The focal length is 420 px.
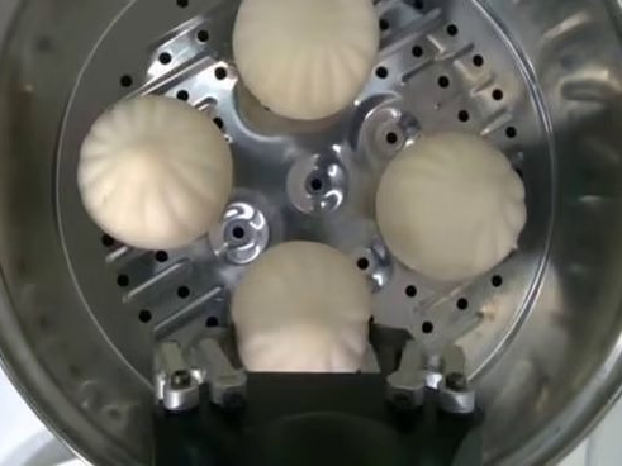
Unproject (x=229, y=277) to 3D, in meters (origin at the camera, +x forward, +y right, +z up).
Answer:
(0.227, -0.045, -0.025)

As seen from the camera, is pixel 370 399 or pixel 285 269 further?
pixel 285 269

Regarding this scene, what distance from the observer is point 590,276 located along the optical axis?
0.198 m

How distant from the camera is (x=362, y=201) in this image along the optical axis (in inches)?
9.24

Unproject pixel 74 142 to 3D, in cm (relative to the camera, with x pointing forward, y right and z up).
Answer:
(21.2, -12.6, 4.8)

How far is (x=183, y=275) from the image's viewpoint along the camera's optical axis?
0.224m

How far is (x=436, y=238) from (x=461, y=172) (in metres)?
0.033

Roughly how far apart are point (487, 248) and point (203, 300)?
0.483 ft

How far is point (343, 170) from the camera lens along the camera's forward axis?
9.18 inches

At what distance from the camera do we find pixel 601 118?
0.201 metres

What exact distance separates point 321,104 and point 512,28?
0.395 feet

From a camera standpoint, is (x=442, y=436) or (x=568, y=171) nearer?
(x=442, y=436)

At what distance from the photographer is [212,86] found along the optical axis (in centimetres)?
22.5

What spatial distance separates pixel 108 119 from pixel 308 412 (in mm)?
153

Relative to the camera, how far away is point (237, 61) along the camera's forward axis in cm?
20.8

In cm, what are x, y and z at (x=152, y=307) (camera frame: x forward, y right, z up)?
(22.2, -8.7, -4.1)

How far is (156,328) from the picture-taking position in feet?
0.727

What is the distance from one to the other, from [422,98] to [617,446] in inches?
14.61

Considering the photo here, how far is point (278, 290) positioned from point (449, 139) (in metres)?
0.118

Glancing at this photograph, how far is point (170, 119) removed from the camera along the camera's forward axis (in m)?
0.187

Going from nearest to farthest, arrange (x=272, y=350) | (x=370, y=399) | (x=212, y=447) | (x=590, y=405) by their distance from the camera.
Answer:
(x=212, y=447)
(x=370, y=399)
(x=590, y=405)
(x=272, y=350)

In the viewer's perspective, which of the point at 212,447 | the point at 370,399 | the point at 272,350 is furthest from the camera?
the point at 272,350

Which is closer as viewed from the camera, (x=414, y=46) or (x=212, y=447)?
(x=212, y=447)
